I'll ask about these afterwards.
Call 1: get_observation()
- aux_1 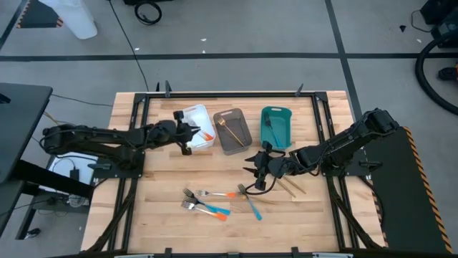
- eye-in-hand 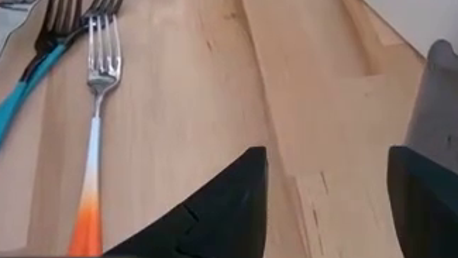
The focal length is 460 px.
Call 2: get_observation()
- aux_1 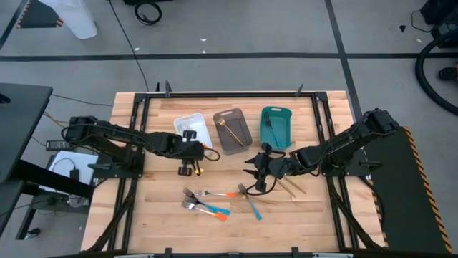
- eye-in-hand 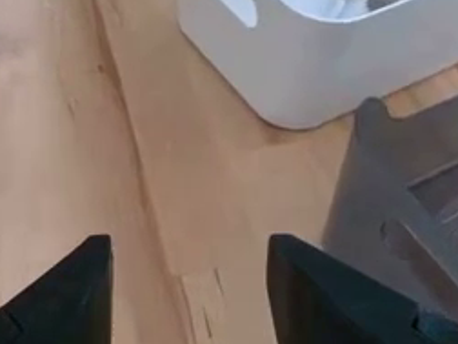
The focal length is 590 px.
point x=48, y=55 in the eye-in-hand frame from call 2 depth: 34.4 cm.
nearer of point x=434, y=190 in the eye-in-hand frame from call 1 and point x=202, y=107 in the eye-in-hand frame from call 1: Point x=434, y=190 in the eye-in-hand frame from call 1.
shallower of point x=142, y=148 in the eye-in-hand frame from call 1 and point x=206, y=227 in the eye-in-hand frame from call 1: Point x=206, y=227 in the eye-in-hand frame from call 1.
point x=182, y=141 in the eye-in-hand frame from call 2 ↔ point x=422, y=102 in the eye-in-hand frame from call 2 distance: 14.2 cm.
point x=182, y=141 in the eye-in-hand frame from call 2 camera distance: 31.7 cm.
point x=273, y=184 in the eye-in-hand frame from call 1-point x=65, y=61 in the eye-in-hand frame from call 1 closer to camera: Point x=273, y=184 in the eye-in-hand frame from call 1.
